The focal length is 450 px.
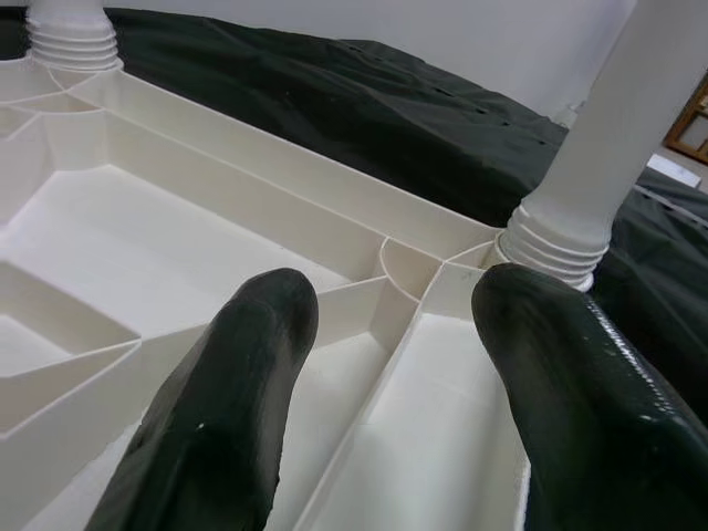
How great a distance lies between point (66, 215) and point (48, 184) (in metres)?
0.031

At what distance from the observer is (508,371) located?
0.085 meters

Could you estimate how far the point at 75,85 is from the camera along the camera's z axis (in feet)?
0.853

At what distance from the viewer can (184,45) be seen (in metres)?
0.402

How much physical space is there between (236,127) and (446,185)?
6.06 inches

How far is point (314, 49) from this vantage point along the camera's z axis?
1.800 ft

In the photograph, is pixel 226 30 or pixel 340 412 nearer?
pixel 340 412

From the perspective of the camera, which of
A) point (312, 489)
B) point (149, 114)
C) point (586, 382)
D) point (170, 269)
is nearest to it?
point (586, 382)

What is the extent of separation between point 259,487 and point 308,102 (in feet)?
1.187

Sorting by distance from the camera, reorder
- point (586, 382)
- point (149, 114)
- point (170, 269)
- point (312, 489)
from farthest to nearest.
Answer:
point (149, 114)
point (170, 269)
point (312, 489)
point (586, 382)

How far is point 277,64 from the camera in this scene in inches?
16.19

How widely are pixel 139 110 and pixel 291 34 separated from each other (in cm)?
34.5

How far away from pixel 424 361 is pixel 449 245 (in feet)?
0.257

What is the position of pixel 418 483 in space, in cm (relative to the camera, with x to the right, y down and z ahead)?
(1.8, 7.2, 14.7)

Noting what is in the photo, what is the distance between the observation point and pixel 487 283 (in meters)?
0.098

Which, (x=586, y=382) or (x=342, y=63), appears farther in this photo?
(x=342, y=63)

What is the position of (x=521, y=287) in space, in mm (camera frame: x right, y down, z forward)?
(30, 5, 85)

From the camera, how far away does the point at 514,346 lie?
8.1 centimetres

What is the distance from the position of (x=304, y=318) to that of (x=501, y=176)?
278 millimetres

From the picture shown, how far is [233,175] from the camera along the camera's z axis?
0.789 feet

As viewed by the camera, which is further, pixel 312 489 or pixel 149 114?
pixel 149 114

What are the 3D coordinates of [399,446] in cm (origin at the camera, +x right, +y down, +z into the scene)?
(1.3, 6.4, 15.6)

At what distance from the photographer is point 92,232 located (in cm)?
21.6
